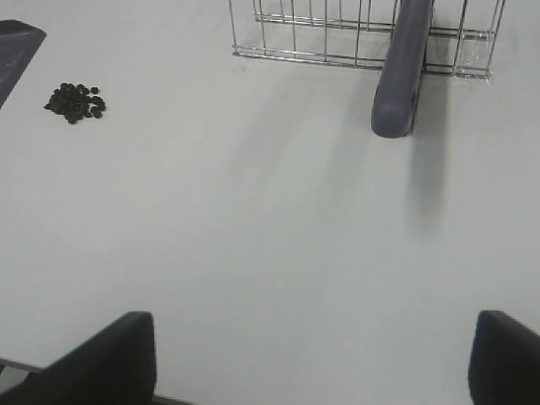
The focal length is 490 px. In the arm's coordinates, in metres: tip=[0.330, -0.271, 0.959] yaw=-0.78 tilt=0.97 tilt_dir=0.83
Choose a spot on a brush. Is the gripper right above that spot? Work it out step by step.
Brush: at (404, 66)
Spot straight below the gripper: below the image
Gap right in the image ≈ 0.063 m
Gap up in the image ≈ 0.242 m
Image right, in the arm's axes = (cos(yaw), sin(yaw)) = (cos(-0.78), sin(-0.78)) = (0.711, -0.703)
Image up, in the arm's axes = (-sin(yaw), cos(yaw)) = (0.703, 0.711)
Move = gap right × image right + gap up × image up = 0.063 × (0.711, -0.703) + 0.242 × (0.703, 0.711) = (0.215, 0.128) m
New position = tip + move = (0.330, -0.271) + (0.215, 0.128) = (0.545, -0.143) m
Length of the move = √(0.215² + 0.128²) = 0.250 m
Lined up (within 0.02 m)? 0.250 ≥ 0.02, so no
